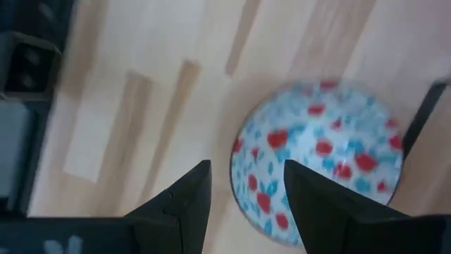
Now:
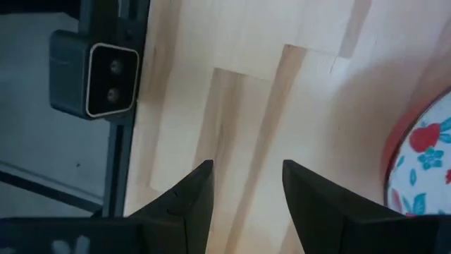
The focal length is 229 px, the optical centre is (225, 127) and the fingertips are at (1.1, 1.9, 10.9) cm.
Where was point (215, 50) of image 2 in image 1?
[129, 55]
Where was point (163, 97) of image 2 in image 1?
[81, 89]
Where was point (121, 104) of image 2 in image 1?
[36, 89]
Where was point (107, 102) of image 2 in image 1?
[22, 85]
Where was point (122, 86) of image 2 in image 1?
[39, 74]
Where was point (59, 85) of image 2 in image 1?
out of view
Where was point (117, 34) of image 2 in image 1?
[39, 30]
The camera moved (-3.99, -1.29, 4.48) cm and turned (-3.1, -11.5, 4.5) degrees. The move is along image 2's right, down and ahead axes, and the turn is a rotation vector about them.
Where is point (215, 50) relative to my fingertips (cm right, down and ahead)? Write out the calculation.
Match in image 1: (129, 55)
Lens distortion: small
Without the rotation = (129, 55) rotated by (3.1, 11.5, -4.5) degrees = (173, 52)
Parallax in x = 173 − 215 = -42 px
Pixels from centre = 173 − 225 = -52 px
Depth = (focal length × move right − pixels from centre × move ahead) ÷ parallax = (229 × (-3.99) − (-52) × 4.48) ÷ (-42) = (-913.71 − (-232.96)) ÷ (-42) = -680.75 ÷ (-42) = 16.2 cm
Right of the camera = (x − centre x) × depth ÷ focal length = (215 − 225) × 16.2 ÷ 229 = -0.7 cm
Down from the camera = (y − centre y) × depth ÷ focal length = (50 − 127) × 16.2 ÷ 229 = -5.4 cm
From the fingertips = (right, down, depth) − fingertips = (-0.7, -5.4, 16.2) − (1.1, 1.9, 10.9) = (-1.8, -7.3, 5.3) cm
Would closing now pinch that exact spot? no
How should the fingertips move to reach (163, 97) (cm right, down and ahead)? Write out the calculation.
Match in image 1: (81, 89)
Lens distortion: small
Without the rotation = (81, 89) rotated by (3.1, 11.5, -4.5) degrees = (135, 89)
Parallax in x = 135 − 163 = -28 px
Pixels from centre = 135 − 225 = -90 px
Depth = (focal length × move right − pixels from centre × move ahead) ÷ parallax = (229 × (-3.99) − (-90) × 4.48) ÷ (-28) = (-913.71 − (-403.2)) ÷ (-28) = -510.51 ÷ (-28) = 18.2 cm
Right of the camera = (x − centre x) × depth ÷ focal length = (163 − 225) × 18.2 ÷ 229 = -4.9 cm
Down from the camera = (y − centre y) × depth ÷ focal length = (97 − 127) × 18.2 ÷ 229 = -2.4 cm
From the fingertips = (right, down, depth) − fingertips = (-4.9, -2.4, 18.2) − (1.1, 1.9, 10.9) = (-6.0, -4.3, 7.3) cm
Would closing now pinch that exact spot? no
